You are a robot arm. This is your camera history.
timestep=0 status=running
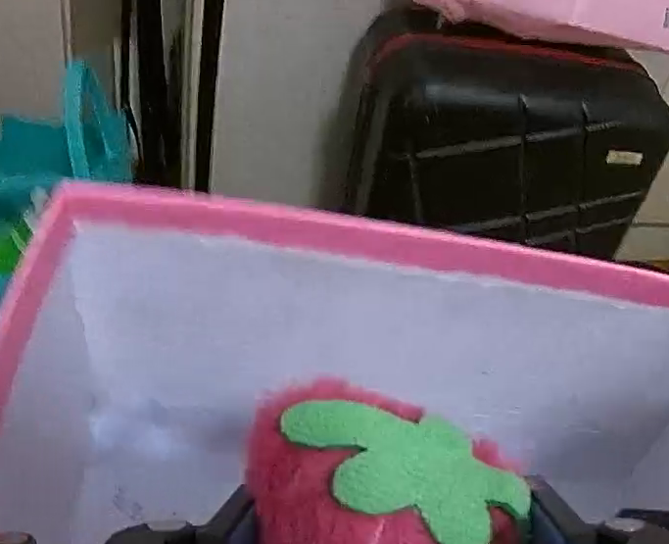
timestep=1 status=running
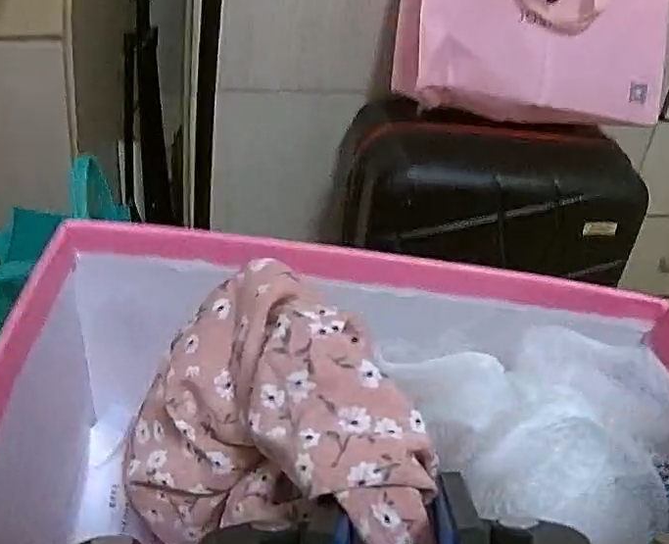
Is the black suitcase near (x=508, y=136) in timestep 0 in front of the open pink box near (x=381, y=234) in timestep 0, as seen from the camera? no
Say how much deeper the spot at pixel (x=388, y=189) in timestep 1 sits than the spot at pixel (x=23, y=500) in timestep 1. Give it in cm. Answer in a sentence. The distance from the camera to the spot at pixel (x=388, y=189) in timestep 1 exceeds that to the spot at pixel (x=23, y=500) in timestep 1 by 59.6 centimetres.
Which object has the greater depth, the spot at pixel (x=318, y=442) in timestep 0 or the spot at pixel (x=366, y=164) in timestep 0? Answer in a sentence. From the camera's viewpoint, the farther of the spot at pixel (x=318, y=442) in timestep 0 and the spot at pixel (x=366, y=164) in timestep 0 is the spot at pixel (x=366, y=164) in timestep 0.
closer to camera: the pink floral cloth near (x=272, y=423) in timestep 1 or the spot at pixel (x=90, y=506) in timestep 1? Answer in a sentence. Out of the pink floral cloth near (x=272, y=423) in timestep 1 and the spot at pixel (x=90, y=506) in timestep 1, closest to the camera is the pink floral cloth near (x=272, y=423) in timestep 1.
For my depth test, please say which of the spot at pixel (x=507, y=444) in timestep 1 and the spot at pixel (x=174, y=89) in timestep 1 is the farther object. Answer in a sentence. Of the spot at pixel (x=507, y=444) in timestep 1 and the spot at pixel (x=174, y=89) in timestep 1, the more distant from the viewpoint is the spot at pixel (x=174, y=89) in timestep 1.
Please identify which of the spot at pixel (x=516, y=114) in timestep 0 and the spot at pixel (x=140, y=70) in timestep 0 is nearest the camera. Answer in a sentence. The spot at pixel (x=516, y=114) in timestep 0 and the spot at pixel (x=140, y=70) in timestep 0 differ in depth, and the closer of them is the spot at pixel (x=516, y=114) in timestep 0.
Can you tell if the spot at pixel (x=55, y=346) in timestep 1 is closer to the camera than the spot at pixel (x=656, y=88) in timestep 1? yes
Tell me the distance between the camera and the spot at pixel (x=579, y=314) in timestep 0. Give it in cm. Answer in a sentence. The depth of the spot at pixel (x=579, y=314) in timestep 0 is 19.3 centimetres.
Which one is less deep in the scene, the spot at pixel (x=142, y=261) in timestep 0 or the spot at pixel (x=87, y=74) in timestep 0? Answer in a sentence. The nearer to the camera, of the spot at pixel (x=142, y=261) in timestep 0 and the spot at pixel (x=87, y=74) in timestep 0, is the spot at pixel (x=142, y=261) in timestep 0.
